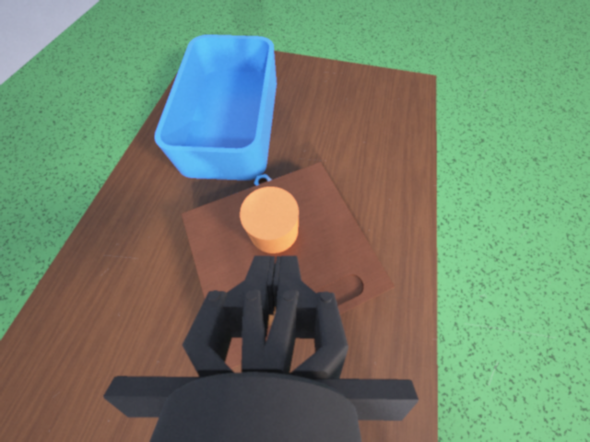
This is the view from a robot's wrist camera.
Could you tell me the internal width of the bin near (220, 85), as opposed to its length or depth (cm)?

11 cm

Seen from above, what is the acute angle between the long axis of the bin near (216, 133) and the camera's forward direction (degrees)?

3 deg

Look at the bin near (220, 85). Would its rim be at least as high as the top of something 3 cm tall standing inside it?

yes

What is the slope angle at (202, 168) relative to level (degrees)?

90 deg

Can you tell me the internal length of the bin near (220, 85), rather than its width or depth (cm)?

20 cm

